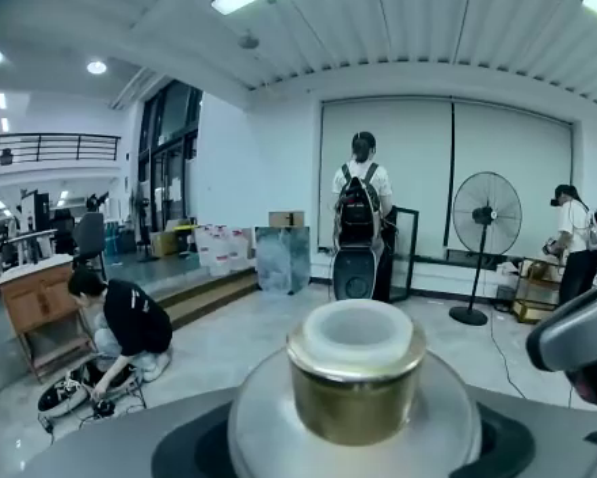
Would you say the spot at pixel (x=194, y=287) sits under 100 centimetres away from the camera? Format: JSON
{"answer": false}
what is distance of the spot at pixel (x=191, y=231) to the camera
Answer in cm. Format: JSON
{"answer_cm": 374}
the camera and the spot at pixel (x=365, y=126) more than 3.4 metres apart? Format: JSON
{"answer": false}
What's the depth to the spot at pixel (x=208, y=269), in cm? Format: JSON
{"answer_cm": 279}
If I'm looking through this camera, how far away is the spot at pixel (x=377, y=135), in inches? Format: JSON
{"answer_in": 97}
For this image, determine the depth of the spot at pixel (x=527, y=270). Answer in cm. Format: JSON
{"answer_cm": 138}
